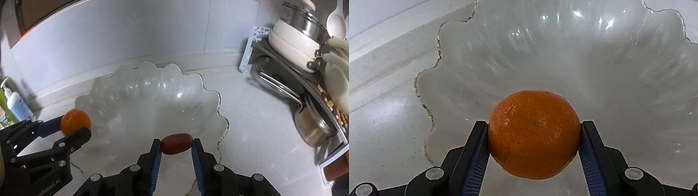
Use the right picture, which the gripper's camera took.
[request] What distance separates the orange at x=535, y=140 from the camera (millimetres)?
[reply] 101
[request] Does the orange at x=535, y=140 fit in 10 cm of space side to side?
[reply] Yes.
